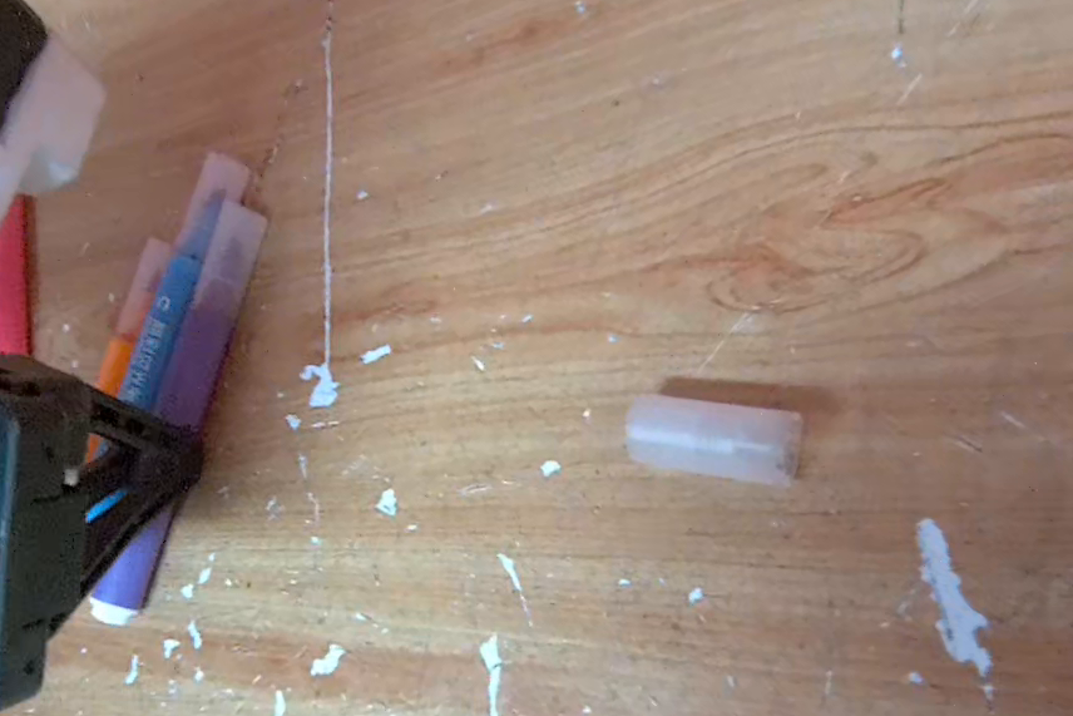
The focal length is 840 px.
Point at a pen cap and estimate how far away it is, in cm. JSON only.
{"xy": [706, 439], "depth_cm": 18.5}
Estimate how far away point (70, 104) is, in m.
0.197
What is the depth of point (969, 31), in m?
0.187
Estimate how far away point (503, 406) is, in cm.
22.6
